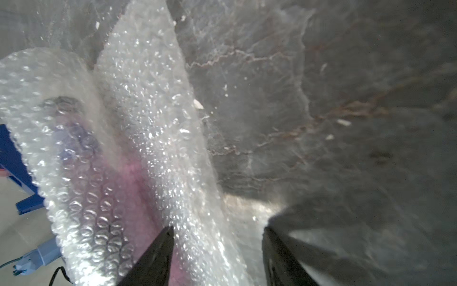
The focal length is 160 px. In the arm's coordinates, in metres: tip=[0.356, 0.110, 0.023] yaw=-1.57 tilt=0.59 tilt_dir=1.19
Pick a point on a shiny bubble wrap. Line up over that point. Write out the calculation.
Shiny bubble wrap: at (134, 146)
Going straight down, the gripper lands at: (233, 219)
Gap right in the picture ≈ -0.105 m
Gap up in the picture ≈ 0.032 m
Picture right, in the arm's axes = (cos(yaw), sin(yaw)) = (cos(-1.57), sin(-1.57)) = (0.001, -1.000)
Picture up, in the arm's axes = (-sin(yaw), cos(yaw)) = (1.000, 0.001)
Move = gap right × picture right + gap up × picture up = -0.105 × (0.001, -1.000) + 0.032 × (1.000, 0.001) = (0.032, 0.105) m
New position = tip + move = (0.356, 0.110) + (0.032, 0.105) = (0.388, 0.215) m
Length of the move = √(0.032² + 0.105²) = 0.110 m
Already lined up (within 0.02 m)? 0.110 ≥ 0.02, so no
